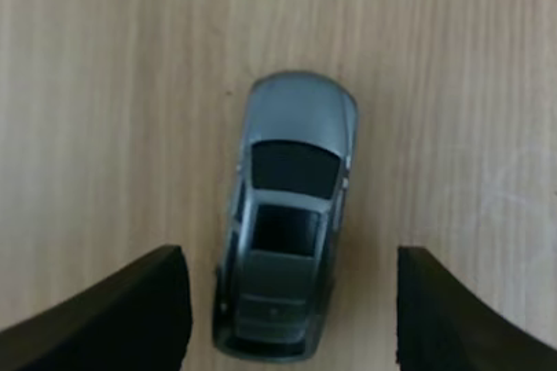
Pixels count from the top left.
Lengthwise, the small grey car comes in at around 6.7 cm.
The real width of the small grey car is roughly 2.5 cm.
